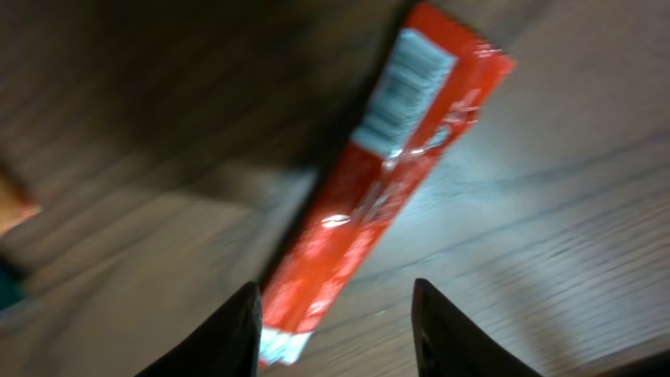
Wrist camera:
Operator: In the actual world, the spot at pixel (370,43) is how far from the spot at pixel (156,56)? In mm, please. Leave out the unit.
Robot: 61
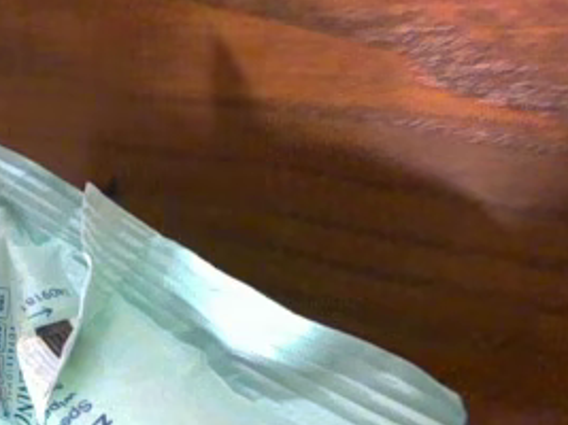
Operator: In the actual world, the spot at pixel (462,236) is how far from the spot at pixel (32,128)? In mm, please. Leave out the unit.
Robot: 74
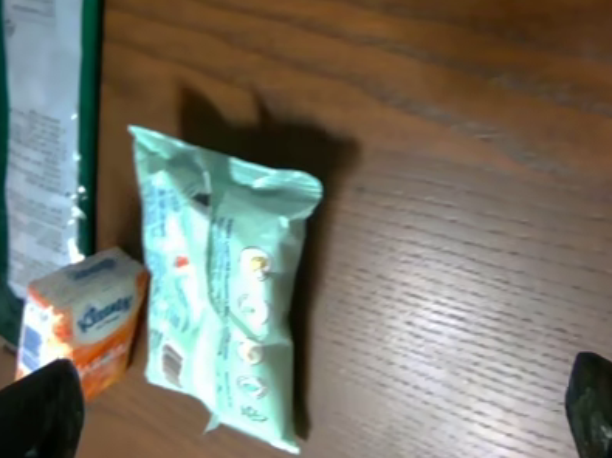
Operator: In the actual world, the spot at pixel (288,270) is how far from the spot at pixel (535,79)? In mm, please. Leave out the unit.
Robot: 101
